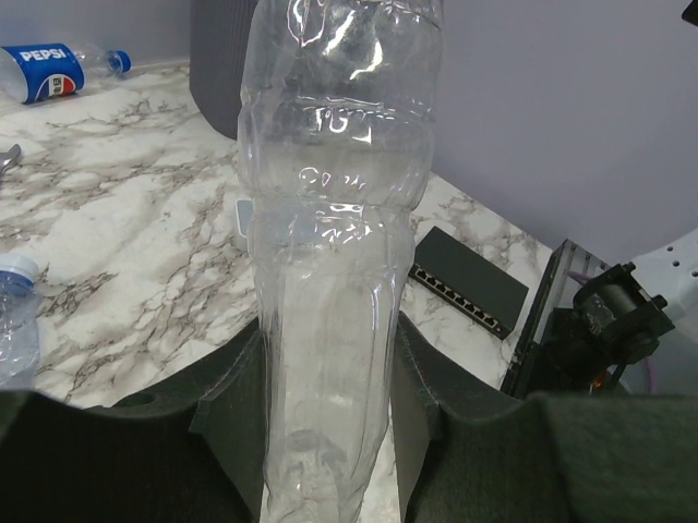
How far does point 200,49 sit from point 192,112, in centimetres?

9.4

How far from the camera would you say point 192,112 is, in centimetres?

65.2

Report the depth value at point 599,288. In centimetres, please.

45.6

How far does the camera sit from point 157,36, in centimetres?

69.1

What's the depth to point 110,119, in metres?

0.574

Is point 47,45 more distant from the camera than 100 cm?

no

